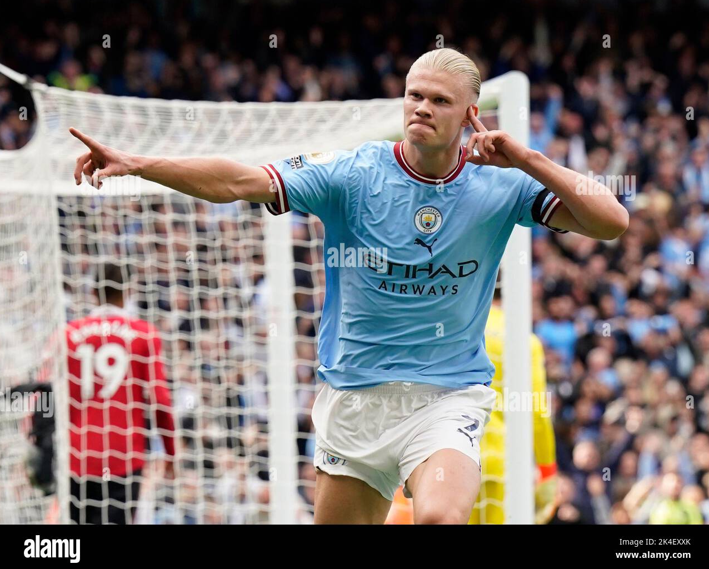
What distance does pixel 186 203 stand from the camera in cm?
864

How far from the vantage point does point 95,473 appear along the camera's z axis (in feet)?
23.1

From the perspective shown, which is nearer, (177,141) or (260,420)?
(177,141)

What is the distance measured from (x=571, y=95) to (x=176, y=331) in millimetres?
9107

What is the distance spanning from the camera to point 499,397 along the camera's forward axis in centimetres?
562

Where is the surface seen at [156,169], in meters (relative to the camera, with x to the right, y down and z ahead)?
(-0.67, -0.39, 3.49)

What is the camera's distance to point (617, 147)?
46.0 feet

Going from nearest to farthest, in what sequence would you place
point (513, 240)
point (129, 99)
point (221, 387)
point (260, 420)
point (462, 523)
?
point (462, 523), point (513, 240), point (129, 99), point (221, 387), point (260, 420)

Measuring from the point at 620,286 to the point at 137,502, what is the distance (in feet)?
22.7

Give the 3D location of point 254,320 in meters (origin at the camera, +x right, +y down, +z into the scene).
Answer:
(-0.91, 0.32, 9.39)

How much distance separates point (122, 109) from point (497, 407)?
366 centimetres

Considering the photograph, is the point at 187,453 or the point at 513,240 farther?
the point at 187,453

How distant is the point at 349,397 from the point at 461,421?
435 mm

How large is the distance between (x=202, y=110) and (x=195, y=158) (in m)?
3.55

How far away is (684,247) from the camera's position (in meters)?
12.6

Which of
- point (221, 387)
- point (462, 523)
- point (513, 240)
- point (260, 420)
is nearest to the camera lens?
point (462, 523)

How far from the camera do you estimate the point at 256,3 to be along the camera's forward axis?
16566mm

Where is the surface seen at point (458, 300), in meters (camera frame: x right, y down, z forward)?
(0.39, 0.06, 3.86)

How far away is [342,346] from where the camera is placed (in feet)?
13.0

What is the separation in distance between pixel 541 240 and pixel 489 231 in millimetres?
9036

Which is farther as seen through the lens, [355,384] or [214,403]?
[214,403]

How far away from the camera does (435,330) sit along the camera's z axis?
12.6 feet

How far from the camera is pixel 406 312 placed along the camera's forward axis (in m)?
3.85
